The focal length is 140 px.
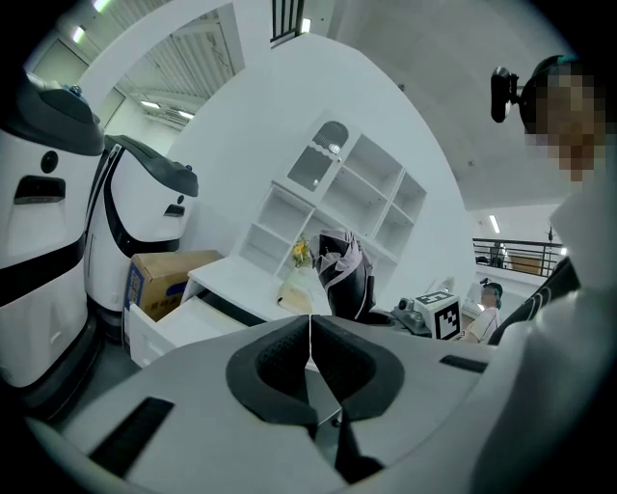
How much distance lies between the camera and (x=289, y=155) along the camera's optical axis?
31.86 inches

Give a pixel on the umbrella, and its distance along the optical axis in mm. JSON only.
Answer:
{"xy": [343, 271], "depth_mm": 192}

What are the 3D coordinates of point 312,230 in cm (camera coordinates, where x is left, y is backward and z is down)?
(-3.1, -112.6, -12.1)

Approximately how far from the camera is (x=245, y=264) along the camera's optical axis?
0.862m

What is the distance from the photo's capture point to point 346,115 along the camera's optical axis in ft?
3.631

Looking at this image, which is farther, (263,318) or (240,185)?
(240,185)

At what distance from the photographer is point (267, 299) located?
0.624 meters

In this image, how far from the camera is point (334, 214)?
113.2cm

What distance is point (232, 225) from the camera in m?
1.050

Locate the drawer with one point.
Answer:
(178, 323)

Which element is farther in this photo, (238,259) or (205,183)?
(205,183)

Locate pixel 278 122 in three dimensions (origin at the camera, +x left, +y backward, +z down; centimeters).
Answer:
(26.7, -103.1, -107.9)

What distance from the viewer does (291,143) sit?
1.059m

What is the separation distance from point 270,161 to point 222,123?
65.3 cm

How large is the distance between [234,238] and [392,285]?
57.88 inches

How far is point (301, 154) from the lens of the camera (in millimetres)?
814

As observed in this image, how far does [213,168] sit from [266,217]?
0.640 metres

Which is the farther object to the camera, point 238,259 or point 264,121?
point 264,121

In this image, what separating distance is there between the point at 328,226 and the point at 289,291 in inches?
24.45
